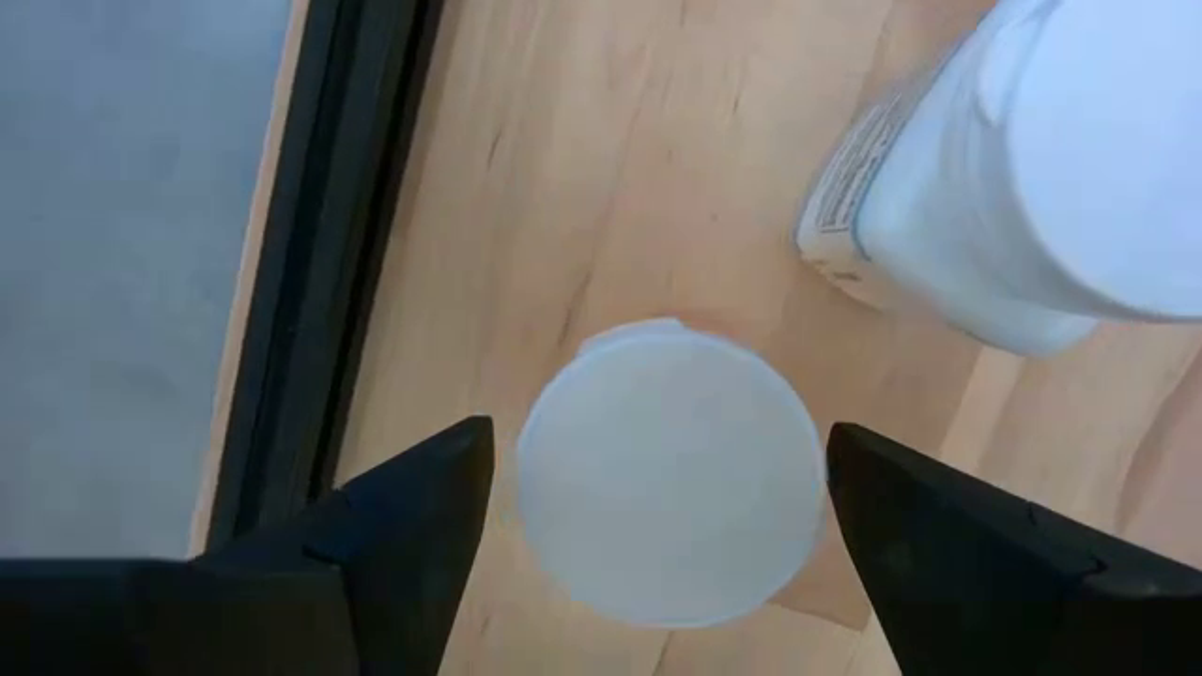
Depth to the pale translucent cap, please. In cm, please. The pale translucent cap has a depth from the camera of 8.2 centimeters.
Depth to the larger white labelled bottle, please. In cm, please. The larger white labelled bottle has a depth from the camera of 5.8 centimeters.
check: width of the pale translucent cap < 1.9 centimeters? No.
